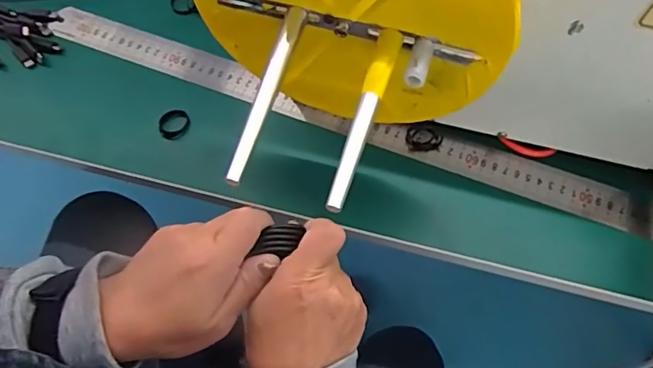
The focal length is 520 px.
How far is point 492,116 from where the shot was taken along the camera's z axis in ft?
1.428

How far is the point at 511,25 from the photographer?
0.279m

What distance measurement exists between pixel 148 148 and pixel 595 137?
0.384m

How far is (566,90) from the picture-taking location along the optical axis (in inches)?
15.20

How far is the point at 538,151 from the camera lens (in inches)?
18.01

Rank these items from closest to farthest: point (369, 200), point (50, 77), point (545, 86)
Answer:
point (545, 86) → point (369, 200) → point (50, 77)

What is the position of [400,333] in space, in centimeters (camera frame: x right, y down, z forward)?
(9.9, 20.1, 69.4)

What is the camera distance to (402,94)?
357 millimetres

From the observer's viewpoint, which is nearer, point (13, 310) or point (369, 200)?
point (13, 310)

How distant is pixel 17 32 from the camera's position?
51.1cm

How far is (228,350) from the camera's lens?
843mm

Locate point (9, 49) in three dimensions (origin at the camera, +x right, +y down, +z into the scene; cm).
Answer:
(-31.6, -13.3, 51.6)

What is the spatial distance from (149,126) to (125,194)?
21.9cm

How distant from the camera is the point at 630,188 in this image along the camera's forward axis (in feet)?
1.461

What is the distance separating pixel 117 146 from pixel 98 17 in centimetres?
16.2

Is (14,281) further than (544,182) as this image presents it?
No

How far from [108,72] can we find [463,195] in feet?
1.173

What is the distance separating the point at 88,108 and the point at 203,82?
0.110 m

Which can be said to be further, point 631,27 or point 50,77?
point 50,77

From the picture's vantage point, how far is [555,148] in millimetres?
451

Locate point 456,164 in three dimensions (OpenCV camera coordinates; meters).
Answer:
(0.116, -0.017, 0.462)

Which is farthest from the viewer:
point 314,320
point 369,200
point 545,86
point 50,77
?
point 50,77
